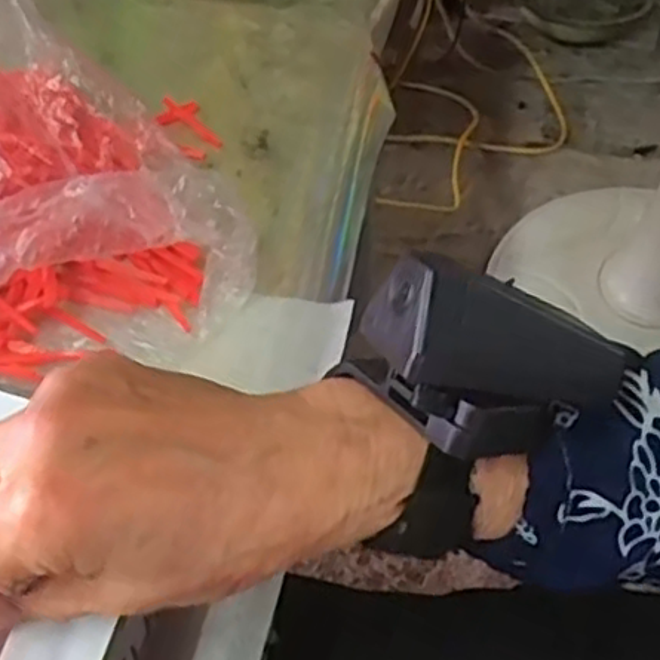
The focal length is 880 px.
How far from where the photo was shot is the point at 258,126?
498 millimetres

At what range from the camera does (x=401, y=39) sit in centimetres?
131.5

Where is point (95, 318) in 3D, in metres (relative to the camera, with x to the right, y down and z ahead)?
(-0.110, -0.006, 0.410)

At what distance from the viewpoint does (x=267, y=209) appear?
1.508ft

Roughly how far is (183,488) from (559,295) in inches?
36.43

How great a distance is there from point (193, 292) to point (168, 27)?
21.4 cm

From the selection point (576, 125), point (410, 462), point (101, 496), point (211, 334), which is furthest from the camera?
point (576, 125)

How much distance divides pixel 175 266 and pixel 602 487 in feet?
0.772

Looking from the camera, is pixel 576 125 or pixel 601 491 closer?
pixel 601 491

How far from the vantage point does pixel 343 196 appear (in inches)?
18.74

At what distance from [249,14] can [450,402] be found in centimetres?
40.0

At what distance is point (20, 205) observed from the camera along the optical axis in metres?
0.358

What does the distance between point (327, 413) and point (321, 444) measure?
1.3 cm

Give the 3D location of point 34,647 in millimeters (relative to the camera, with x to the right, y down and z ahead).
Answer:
(-91, 97, 267)

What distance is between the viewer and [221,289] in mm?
416

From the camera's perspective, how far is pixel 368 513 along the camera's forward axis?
0.244 meters

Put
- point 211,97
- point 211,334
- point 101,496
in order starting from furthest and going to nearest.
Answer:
point 211,97, point 211,334, point 101,496

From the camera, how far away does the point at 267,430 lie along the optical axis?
0.244m

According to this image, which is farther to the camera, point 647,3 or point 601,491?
point 647,3

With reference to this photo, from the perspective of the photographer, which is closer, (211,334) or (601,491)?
(601,491)

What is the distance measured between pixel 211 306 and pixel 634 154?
1.106m

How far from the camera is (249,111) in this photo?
1.657 ft

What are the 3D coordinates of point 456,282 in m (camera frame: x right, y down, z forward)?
(0.032, -0.012, 0.227)
